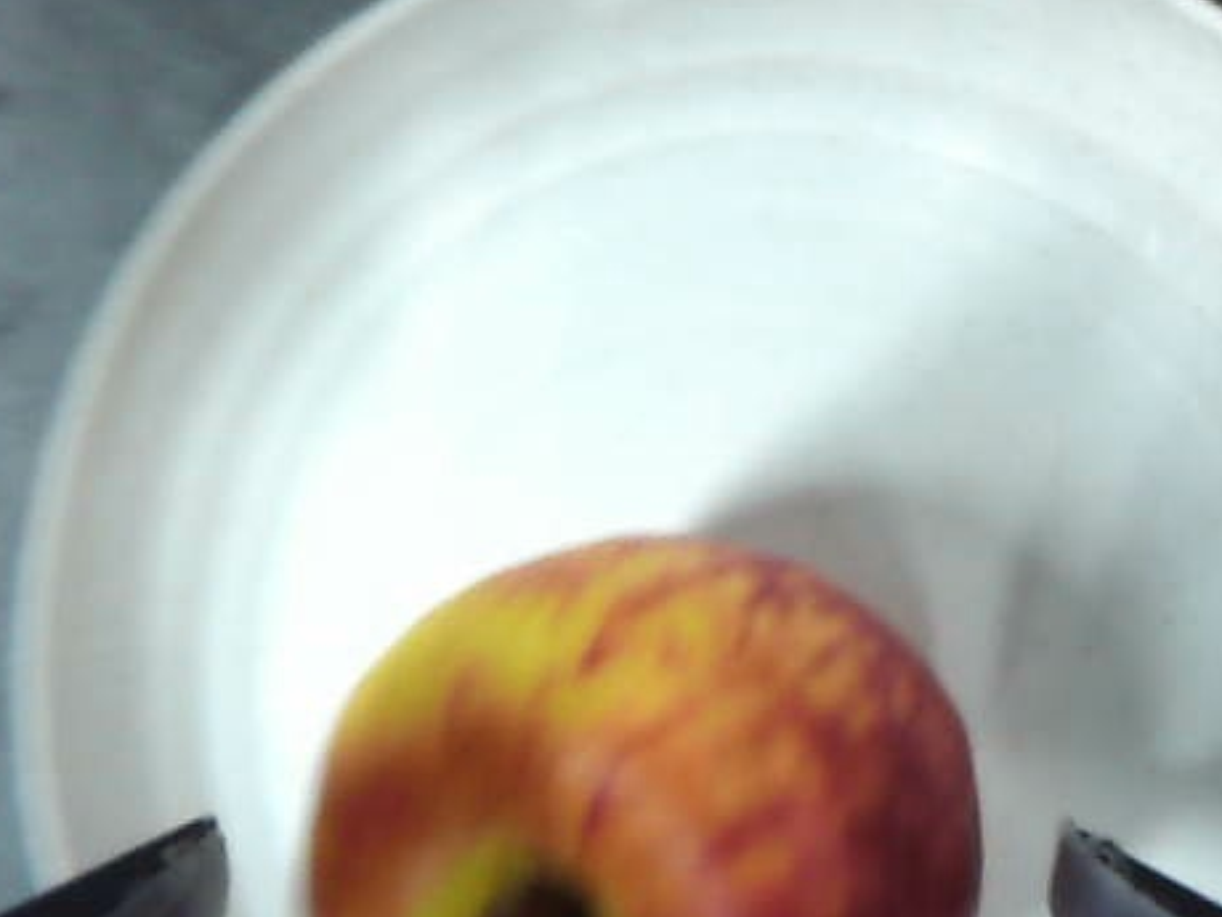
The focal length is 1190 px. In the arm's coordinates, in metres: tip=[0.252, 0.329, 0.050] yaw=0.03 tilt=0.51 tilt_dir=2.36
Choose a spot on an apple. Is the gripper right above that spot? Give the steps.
Apple: pixel (646, 867)
Where the gripper would land: (665, 852)
Error right in the image ≈ 0.008 m
Error up in the image ≈ 0.005 m
Image right, in the arm's axes = (cos(yaw), sin(yaw)) = (cos(0.03), sin(0.03)) = (1.000, 0.030)
Image up, in the arm's axes = (-sin(yaw), cos(yaw)) = (-0.030, 1.000)
Move = error right × image right + error up × image up = 0.008 × (1.000, 0.030) + 0.005 × (-0.030, 1.000) = (0.008, 0.005) m
Target = tip + move = (0.252, 0.329) + (0.008, 0.005) = (0.260, 0.334) m
Length of the move = √(0.008² + 0.005²) = 0.009 m
Lined up (within 0.02 m)? 0.009 < 0.02, so yes
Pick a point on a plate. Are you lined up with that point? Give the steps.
Plate: pixel (596, 306)
Where the gripper would land: (665, 852)
Error right in the image ≈ -0.023 m
Error up in the image ≈ 0.070 m
Image right, in the arm's axes = (cos(yaw), sin(yaw)) = (cos(0.03), sin(0.03)) = (1.000, 0.030)
Image up, in the arm's axes = (-sin(yaw), cos(yaw)) = (-0.030, 1.000)
Move = error right × image right + error up × image up = -0.023 × (1.000, 0.030) + 0.070 × (-0.030, 1.000) = (-0.025, 0.069) m
Target = tip + move = (0.252, 0.329) + (-0.025, 0.069) = (0.227, 0.398) m
Length of the move = √((-0.025)² + 0.069²) = 0.073 m
Lined up (within 0.02 m)? 0.073 ≥ 0.02, so no
